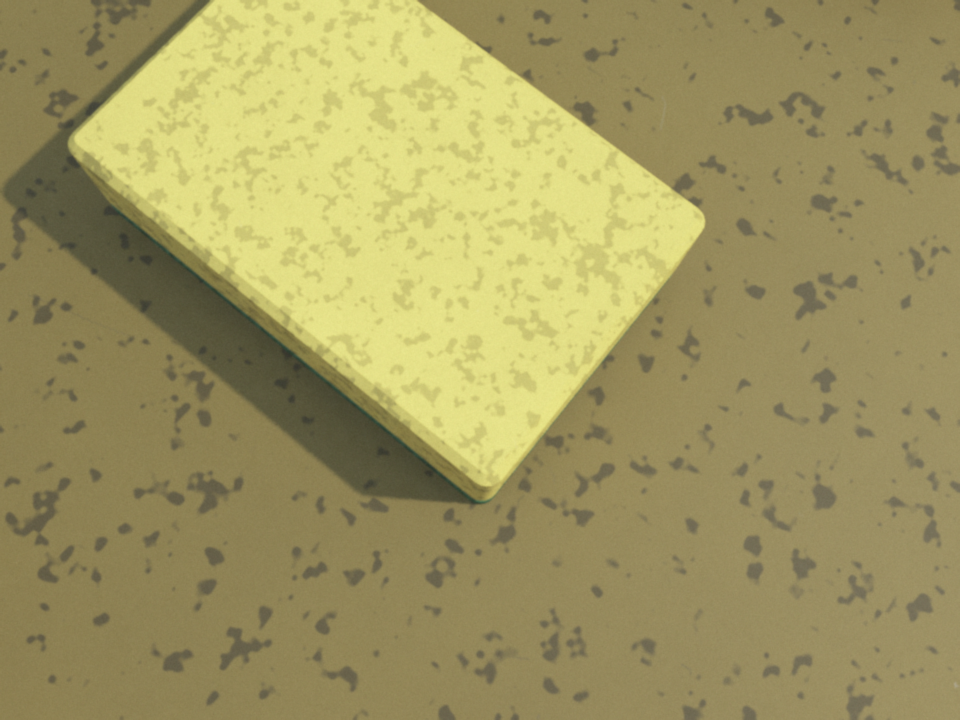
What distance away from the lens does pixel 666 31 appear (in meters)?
0.245

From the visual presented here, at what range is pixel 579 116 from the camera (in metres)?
0.238

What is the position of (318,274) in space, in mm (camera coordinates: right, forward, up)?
(-32, 190, 17)

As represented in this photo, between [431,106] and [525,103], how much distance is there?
1.9cm

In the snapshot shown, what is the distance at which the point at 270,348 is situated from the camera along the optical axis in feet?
0.720

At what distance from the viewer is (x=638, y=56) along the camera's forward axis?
9.57 inches

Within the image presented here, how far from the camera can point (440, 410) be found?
0.184 metres

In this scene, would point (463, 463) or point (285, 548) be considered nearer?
point (463, 463)

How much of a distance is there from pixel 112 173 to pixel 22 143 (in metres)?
0.052

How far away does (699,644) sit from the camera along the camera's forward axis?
20.7cm

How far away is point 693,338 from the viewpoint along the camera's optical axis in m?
0.225

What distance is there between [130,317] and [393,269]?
0.227ft

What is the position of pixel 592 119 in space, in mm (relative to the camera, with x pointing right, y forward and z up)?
(28, 238, 59)

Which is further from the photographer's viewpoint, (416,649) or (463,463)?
(416,649)

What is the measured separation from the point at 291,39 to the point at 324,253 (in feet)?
0.158

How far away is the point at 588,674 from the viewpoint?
204mm

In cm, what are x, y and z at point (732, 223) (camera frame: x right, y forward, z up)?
(6.0, 23.2, 3.3)

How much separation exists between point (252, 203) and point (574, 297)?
6.6cm

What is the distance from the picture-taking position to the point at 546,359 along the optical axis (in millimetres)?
187

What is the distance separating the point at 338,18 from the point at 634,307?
8.7cm
